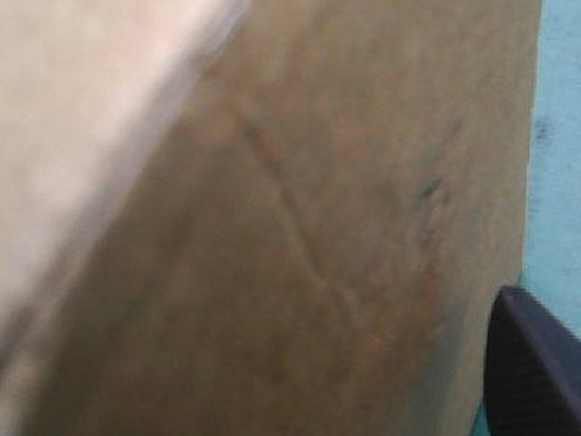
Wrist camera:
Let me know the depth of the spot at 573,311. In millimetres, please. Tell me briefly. About 210 millimetres.
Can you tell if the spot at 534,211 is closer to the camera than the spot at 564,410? nope
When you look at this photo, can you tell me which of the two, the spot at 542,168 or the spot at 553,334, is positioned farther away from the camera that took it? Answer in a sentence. The more distant is the spot at 542,168.
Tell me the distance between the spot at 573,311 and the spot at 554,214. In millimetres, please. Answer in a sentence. It comes to 31 millimetres.
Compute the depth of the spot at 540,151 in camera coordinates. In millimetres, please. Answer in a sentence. It's about 228 millimetres away.
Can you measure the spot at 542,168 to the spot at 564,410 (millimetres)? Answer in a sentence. I get 155 millimetres.
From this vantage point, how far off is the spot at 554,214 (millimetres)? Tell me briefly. Somewhere near 220 millimetres.
